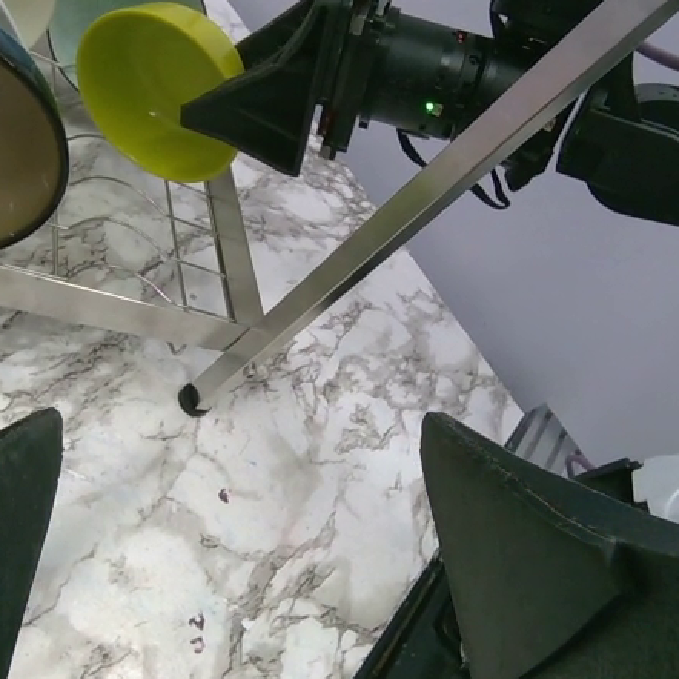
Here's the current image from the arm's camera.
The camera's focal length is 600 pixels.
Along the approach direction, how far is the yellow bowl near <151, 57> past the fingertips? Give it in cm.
Roughly 29.3cm.
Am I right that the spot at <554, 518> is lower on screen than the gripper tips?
Yes.
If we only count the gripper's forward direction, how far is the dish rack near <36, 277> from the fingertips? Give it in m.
0.128m from the fingertips.
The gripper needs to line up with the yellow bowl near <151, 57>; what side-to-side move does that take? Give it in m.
Probably 0.065m to the left.
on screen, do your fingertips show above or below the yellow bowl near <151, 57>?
The fingertips appear below the yellow bowl near <151, 57> in the shot.
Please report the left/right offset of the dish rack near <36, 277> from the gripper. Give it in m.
Roughly 0.103m to the left for the dish rack near <36, 277>.
